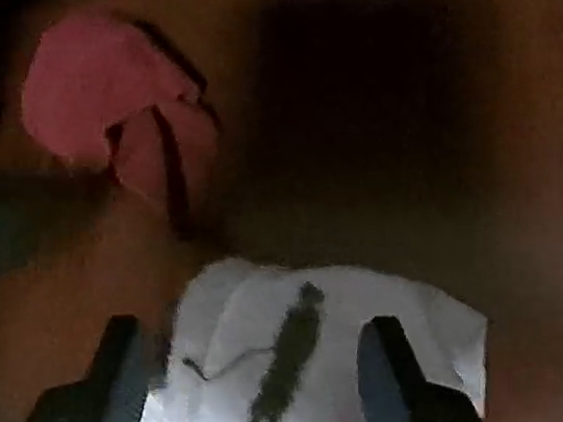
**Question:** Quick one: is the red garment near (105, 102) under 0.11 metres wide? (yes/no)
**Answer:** yes

